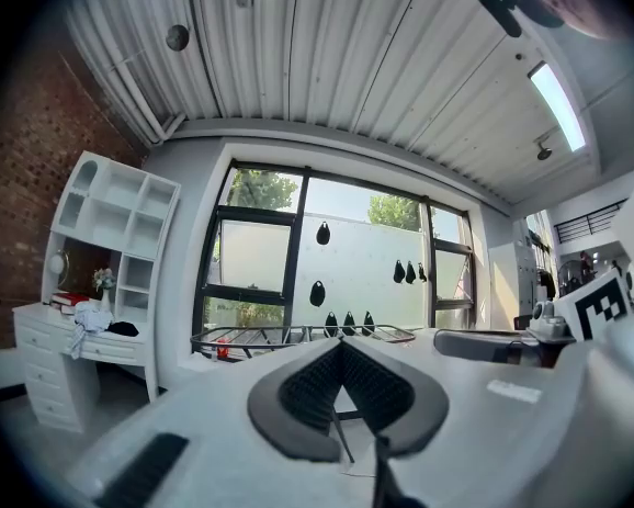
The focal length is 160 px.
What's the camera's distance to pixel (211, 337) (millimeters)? 1489mm
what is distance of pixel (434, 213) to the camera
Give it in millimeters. 2049mm
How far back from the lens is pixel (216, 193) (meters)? 1.618m
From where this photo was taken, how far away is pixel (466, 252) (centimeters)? 191.6cm
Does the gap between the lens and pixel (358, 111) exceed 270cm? nope
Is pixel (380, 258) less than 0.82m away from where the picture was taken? nope
